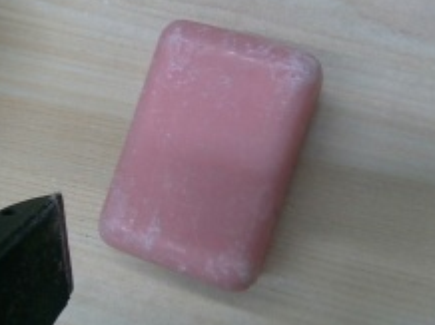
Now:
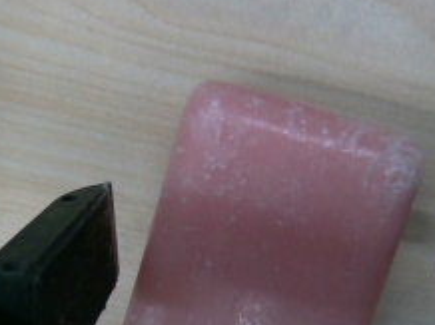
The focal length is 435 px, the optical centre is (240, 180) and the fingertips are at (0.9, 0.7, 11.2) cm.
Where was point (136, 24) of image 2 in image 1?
out of view
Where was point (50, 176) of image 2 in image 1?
[71, 105]
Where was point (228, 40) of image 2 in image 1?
[202, 8]
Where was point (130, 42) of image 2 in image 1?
[133, 11]
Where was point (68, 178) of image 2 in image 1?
[84, 107]
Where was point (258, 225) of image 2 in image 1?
[202, 107]
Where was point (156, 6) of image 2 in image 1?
out of view
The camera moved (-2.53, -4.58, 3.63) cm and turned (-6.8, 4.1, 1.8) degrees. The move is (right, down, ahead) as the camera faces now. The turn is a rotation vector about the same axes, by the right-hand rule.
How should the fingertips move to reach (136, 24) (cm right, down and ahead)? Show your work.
Match in image 1: out of view, so can't triangulate
Depth ≈ 12.0 cm
Right of the camera = (x - centre x) · depth / focal length = (136 - 240) · 12.0 / 435 = -2.9 cm
Down from the camera = (y - centre y) · depth / focal length = (24 - 180) · 12.0 / 435 = -4.3 cm
From the fingertips = (right, down, depth) - fingertips = (-2.9, -4.3, 12.0) - (0.9, 0.7, 11.2) = (-3.8, -5.0, 0.8) cm
Is that point where the fingertips would close? no
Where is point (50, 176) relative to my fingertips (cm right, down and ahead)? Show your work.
Match in image 1: (71, 105)
Lens distortion: small
Corrected for the turn = (71, 105) rotated by (6.8, -4.1, -1.8) degrees = (25, 53)
Shift in y = 53 - 176 = -123 px
Pixels from centre = 53 - 180 = -127 px
Depth = (focal length · move down - pixels from centre · move ahead) / shift = (435 · (-4.58) - (-127) · 3.63) / (-123) = (-1992.3 - (-461.01)) / (-123) = -1531.29 / (-123) = 12.4 cm
Right of the camera = (x - centre x) · depth / focal length = (50 - 240) · 12.4 / 435 = -5.4 cm
Down from the camera = (y - centre y) · depth / focal length = (176 - 180) · 12.4 / 435 = -0.1 cm
From the fingertips = (right, down, depth) - fingertips = (-5.4, -0.1, 12.4) - (0.9, 0.7, 11.2) = (-6.3, -0.8, 1.2) cm
Is that point where the fingertips would close? no
